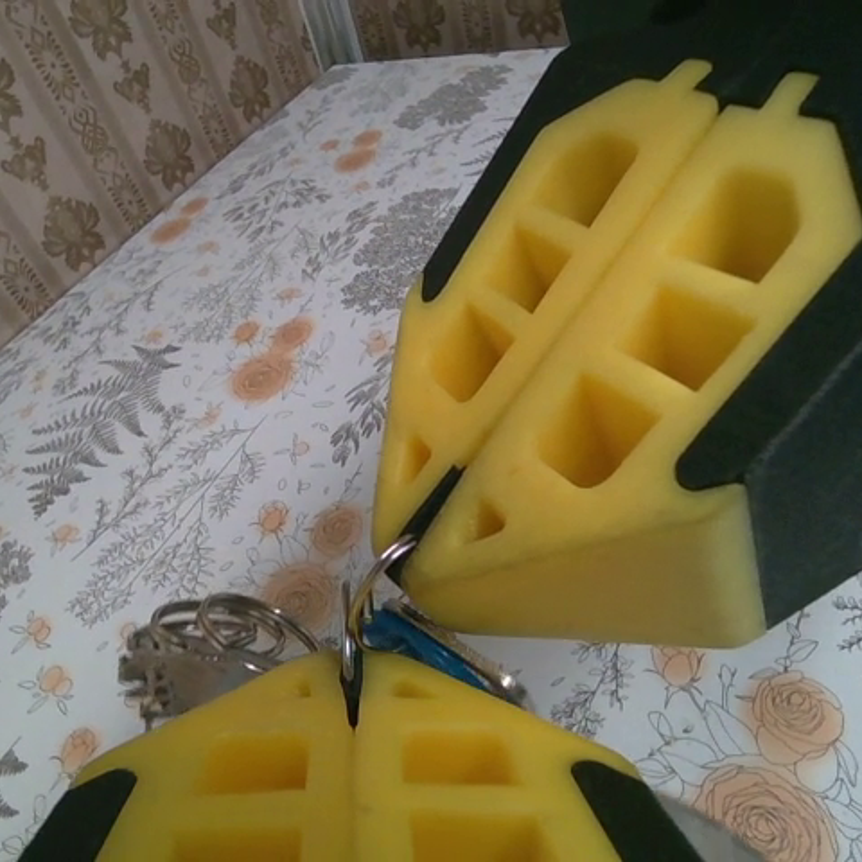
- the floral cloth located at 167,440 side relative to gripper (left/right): left
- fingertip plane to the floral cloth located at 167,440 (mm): 323
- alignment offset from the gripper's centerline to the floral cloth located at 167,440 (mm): 111 to the left; 125 down
